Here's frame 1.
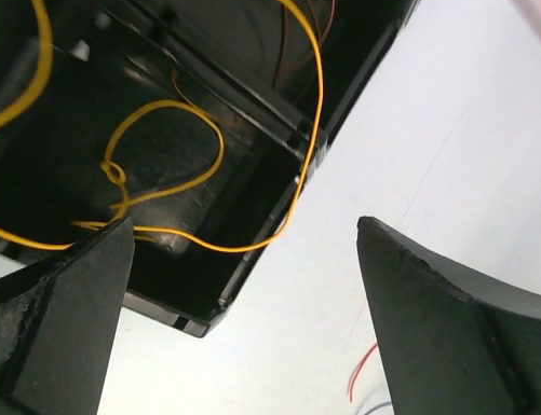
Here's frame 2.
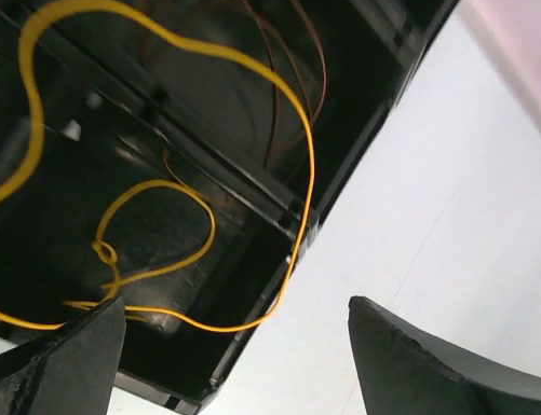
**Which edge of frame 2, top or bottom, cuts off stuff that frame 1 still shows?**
bottom

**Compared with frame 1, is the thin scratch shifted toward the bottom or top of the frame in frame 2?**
bottom

